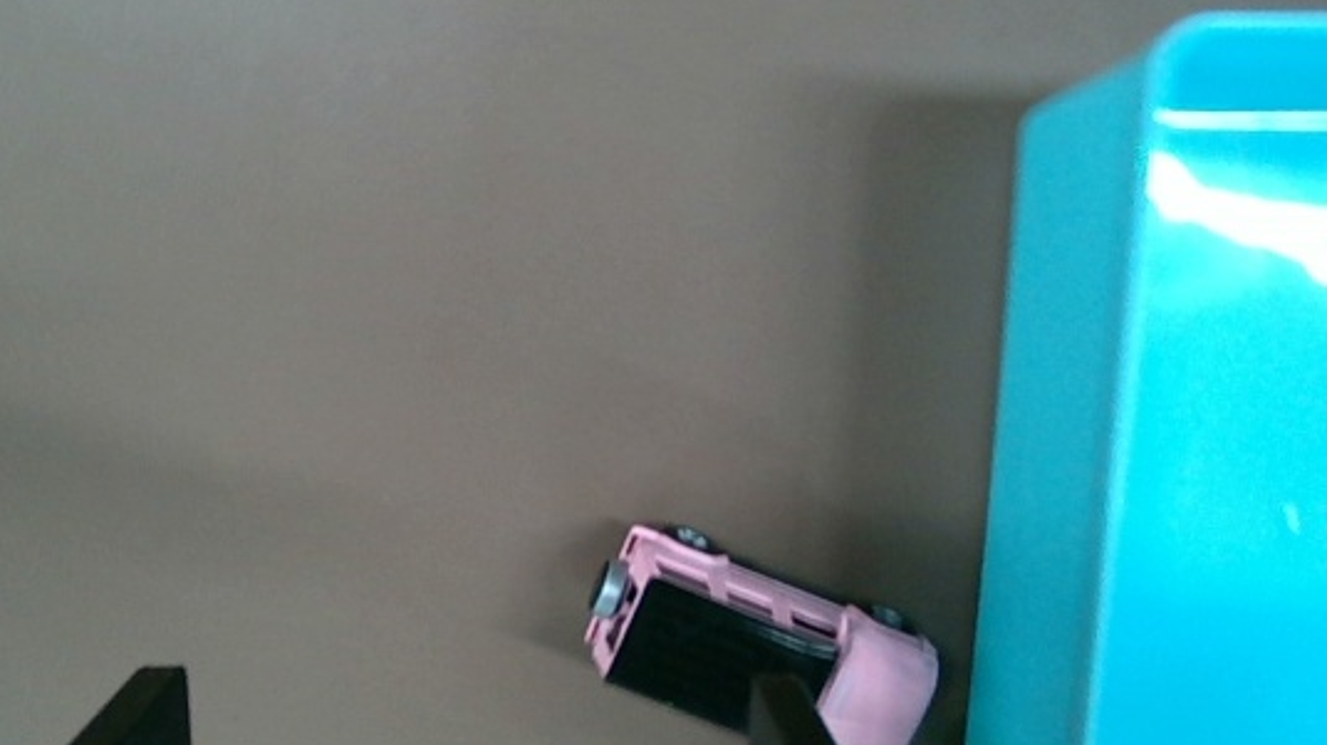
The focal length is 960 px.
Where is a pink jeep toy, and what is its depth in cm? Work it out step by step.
Pixel: (743, 644)
Opposite edges: (598, 586), (925, 716)
Size in pixels = sqrt((925 - 598)**2 + (716 - 586)**2) = 352 px
True size ~ 11.4 cm
Distance = focal length * true size / size in pixels = 960 * 11.4 / 352 = 31.1 cm
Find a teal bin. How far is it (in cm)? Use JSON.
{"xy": [1154, 488], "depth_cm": 35.4}
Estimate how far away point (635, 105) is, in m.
0.35
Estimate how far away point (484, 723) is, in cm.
37.9
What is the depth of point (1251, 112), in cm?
33.6
